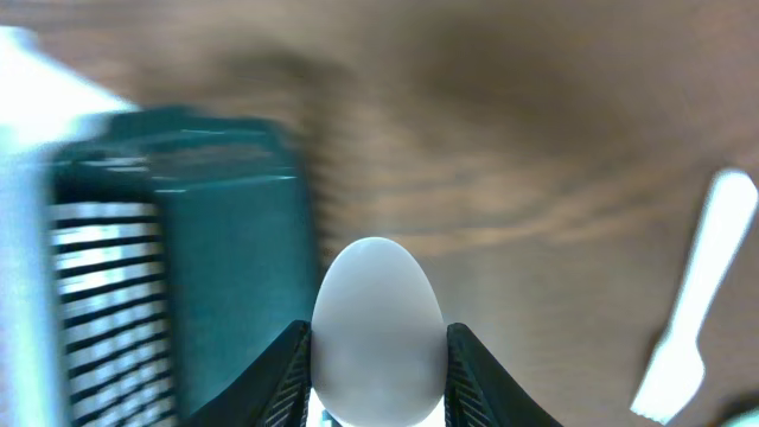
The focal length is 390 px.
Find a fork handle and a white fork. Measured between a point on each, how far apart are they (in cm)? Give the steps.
Fork handle: at (728, 211), depth ≈ 23.8 cm
White fork: at (673, 378), depth ≈ 24.0 cm
Gap in the image plane ≈ 11.1 cm
Depth gap = 24.0 - 23.8 = 0.2 cm
Total distance = sqrt(gap in the image plane^2 + depth gap^2) = sqrt(11.1^2 + 0.2^2) = 11.1 cm
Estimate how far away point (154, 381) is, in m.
0.24
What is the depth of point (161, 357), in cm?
24.5
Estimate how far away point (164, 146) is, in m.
0.19
